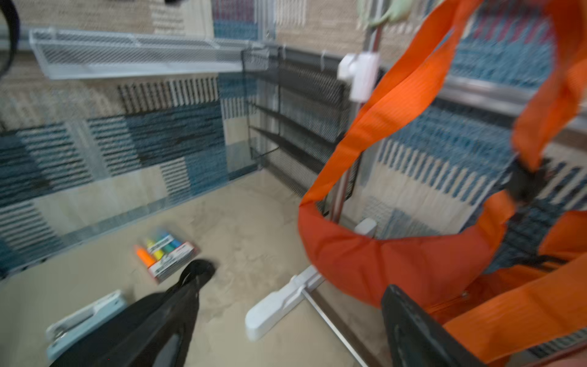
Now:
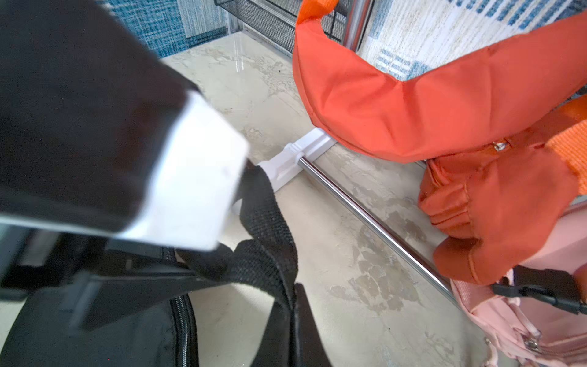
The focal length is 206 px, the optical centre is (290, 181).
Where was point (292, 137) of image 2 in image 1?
[299, 265]
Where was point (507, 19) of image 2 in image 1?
[450, 194]
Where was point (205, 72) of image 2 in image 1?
[238, 203]
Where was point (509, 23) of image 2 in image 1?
[452, 196]
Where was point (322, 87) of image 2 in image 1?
[315, 245]
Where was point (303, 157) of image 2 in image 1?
[304, 288]
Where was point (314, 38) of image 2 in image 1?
[310, 215]
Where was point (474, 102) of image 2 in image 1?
[417, 271]
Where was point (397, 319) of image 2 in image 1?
out of view
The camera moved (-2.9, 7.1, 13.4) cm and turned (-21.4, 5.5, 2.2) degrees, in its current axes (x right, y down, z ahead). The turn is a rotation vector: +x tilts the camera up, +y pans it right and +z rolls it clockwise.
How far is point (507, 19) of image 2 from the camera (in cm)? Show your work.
In image 1: (450, 194)
Lens distortion: small, but non-square pixels can throw off triangulation
Depth ≈ 30.2 cm
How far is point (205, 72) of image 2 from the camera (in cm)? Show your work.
In image 1: (238, 203)
Lens distortion: small, but non-square pixels can throw off triangulation
Depth ≈ 47.4 cm
